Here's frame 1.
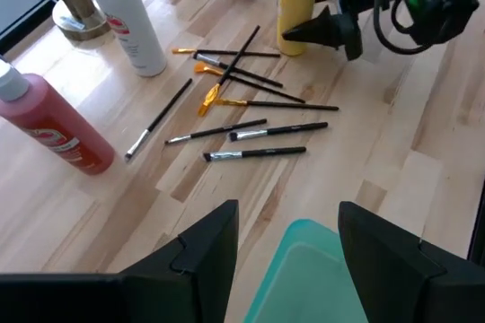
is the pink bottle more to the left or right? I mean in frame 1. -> Left.
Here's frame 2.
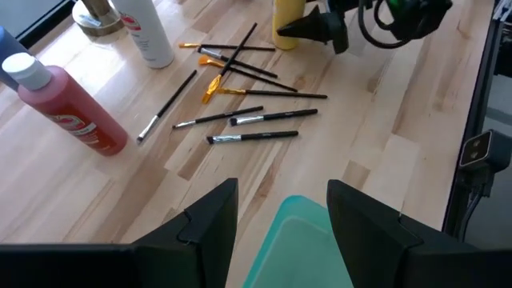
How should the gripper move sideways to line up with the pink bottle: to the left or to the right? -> Left.
